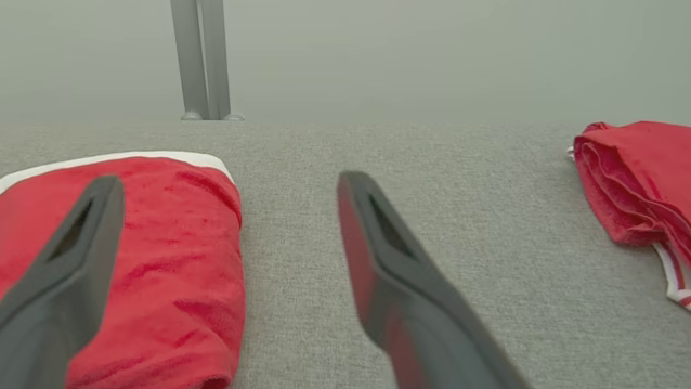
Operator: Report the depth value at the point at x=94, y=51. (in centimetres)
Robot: 76.1 centimetres
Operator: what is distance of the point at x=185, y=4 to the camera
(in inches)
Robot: 28.9 inches
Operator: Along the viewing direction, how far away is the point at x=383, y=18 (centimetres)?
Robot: 75.3 centimetres
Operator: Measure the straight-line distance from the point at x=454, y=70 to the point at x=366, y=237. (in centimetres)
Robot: 74.4 centimetres
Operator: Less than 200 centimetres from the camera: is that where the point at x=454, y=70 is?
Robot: yes
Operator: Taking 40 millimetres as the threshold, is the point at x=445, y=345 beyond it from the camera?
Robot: yes
